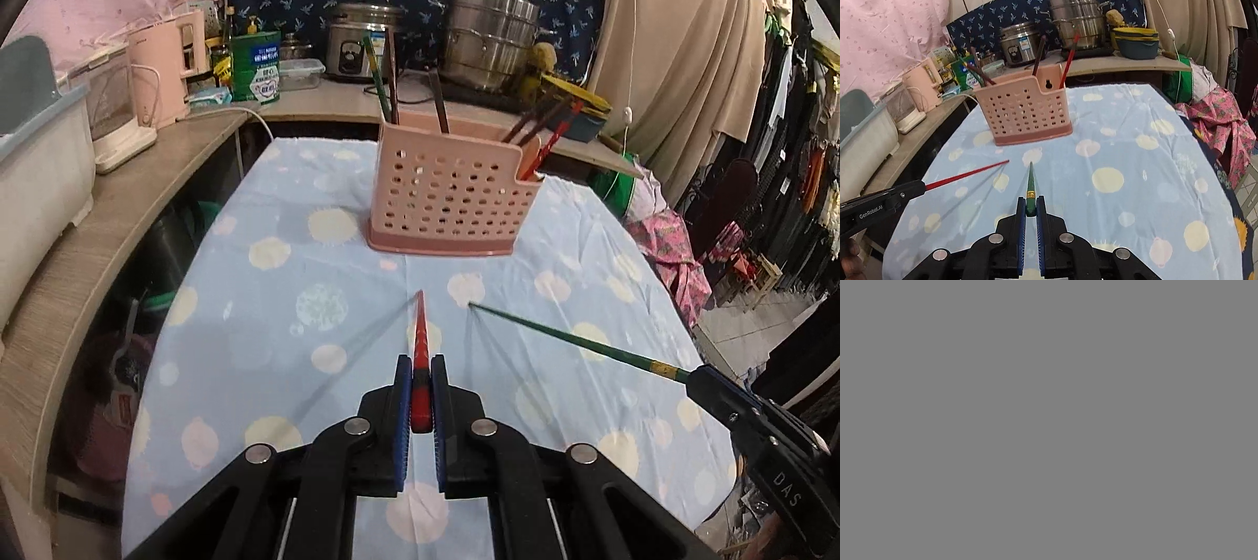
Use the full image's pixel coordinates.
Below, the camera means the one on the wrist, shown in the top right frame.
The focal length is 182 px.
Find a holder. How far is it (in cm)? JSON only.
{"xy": [1025, 110], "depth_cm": 36.0}
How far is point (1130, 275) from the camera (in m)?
0.047
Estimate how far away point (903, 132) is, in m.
0.634
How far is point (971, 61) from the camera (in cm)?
78.1
